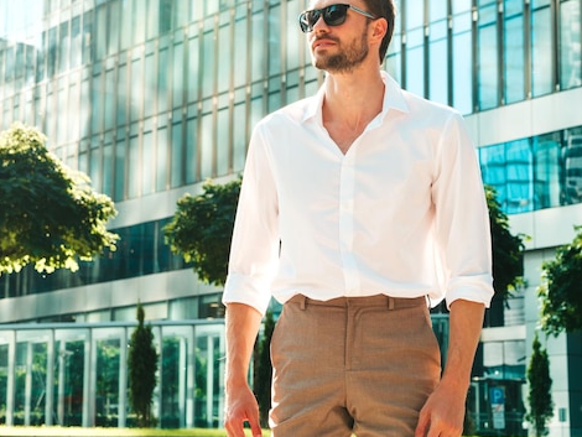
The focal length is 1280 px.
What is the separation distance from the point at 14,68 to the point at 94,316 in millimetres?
12669

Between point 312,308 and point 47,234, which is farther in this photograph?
point 47,234

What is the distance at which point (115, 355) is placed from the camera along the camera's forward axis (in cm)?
3365

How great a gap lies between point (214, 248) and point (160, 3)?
21479mm

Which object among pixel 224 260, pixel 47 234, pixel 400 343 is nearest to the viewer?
pixel 400 343

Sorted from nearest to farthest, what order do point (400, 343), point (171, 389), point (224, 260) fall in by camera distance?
point (400, 343) → point (224, 260) → point (171, 389)

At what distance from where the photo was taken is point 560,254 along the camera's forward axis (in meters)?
24.3

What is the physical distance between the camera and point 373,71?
3.18 metres

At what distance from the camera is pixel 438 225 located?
3.03 meters

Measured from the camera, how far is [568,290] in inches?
936

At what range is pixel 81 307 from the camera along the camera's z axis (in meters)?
47.1

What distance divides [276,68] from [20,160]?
65.2ft

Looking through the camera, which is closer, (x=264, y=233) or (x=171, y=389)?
(x=264, y=233)

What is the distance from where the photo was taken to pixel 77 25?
50.1m

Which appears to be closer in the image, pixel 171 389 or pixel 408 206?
pixel 408 206

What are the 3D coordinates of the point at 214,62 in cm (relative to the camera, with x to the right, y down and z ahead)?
(-262, -537, 4400)

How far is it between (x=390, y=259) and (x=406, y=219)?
0.35 ft

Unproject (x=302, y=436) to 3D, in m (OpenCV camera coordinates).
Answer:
(0.03, 0.50, 2.95)

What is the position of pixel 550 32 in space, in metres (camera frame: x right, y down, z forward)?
(6.48, -4.64, 31.95)

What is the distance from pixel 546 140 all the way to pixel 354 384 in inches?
1164

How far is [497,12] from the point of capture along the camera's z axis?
3341 centimetres

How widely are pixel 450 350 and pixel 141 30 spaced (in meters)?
45.0

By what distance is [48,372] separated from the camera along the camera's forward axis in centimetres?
3411
